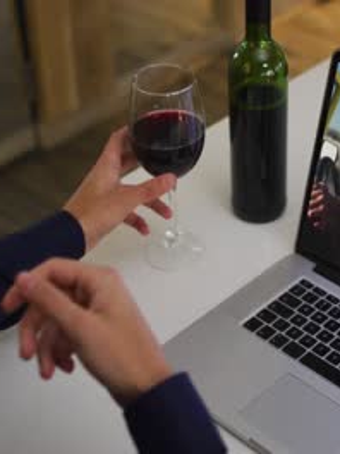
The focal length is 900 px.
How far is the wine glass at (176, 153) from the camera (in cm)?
111.0
